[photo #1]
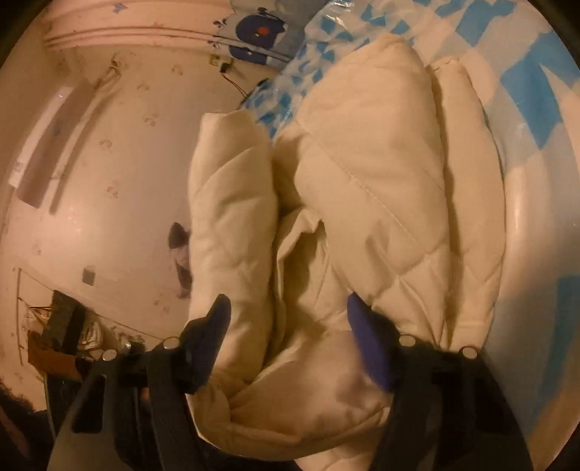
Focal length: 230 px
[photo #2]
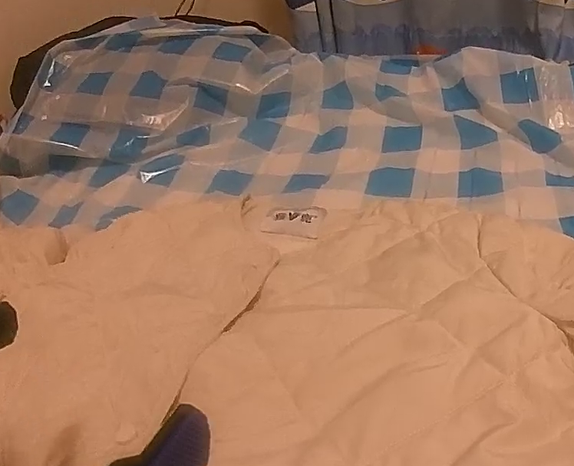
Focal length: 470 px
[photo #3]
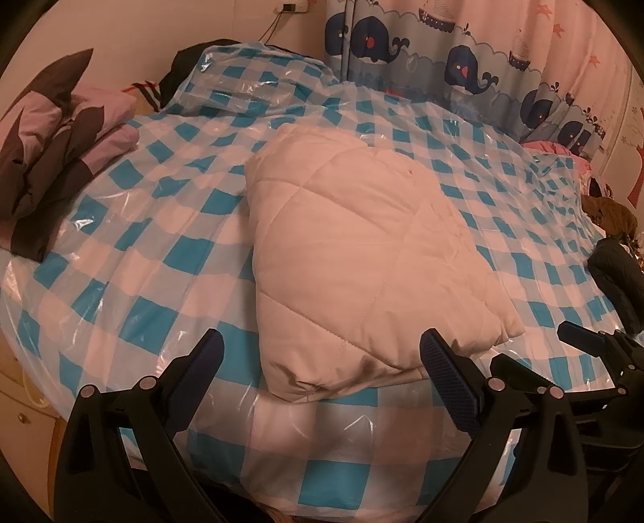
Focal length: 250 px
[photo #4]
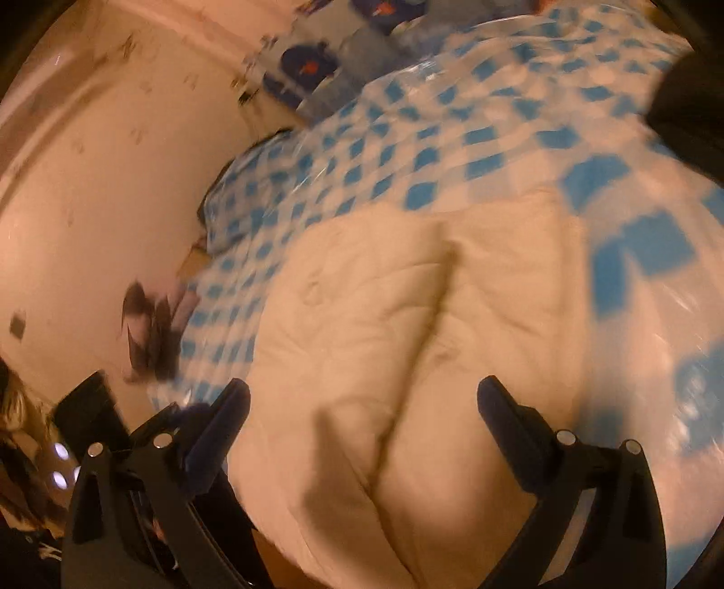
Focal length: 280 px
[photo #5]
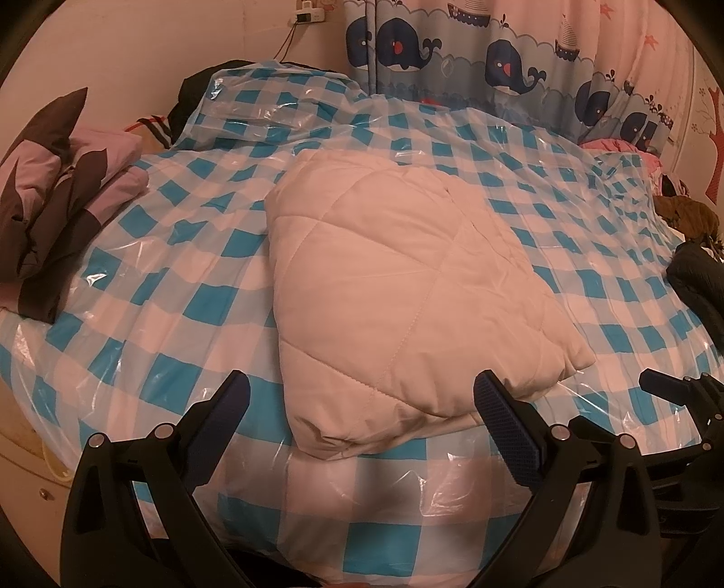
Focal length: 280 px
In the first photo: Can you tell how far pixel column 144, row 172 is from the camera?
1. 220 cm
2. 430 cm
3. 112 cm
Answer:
3.
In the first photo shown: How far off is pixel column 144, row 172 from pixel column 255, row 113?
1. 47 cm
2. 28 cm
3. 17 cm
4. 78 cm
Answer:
4.
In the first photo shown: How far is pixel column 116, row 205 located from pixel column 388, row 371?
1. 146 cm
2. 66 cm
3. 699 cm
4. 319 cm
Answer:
1.
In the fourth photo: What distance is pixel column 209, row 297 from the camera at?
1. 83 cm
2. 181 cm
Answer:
1.
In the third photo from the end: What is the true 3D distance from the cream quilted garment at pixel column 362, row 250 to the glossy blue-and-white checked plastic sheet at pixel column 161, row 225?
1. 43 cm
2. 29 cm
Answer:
2.
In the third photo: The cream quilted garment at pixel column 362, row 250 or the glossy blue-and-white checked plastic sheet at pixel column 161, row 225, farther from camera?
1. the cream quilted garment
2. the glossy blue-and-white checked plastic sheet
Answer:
2.
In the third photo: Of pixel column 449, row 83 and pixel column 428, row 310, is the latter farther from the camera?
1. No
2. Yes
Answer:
1.
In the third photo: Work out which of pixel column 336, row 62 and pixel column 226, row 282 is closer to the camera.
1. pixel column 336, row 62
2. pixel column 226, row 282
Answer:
2.
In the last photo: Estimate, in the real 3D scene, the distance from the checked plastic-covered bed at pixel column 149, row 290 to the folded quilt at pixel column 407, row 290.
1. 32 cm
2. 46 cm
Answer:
1.
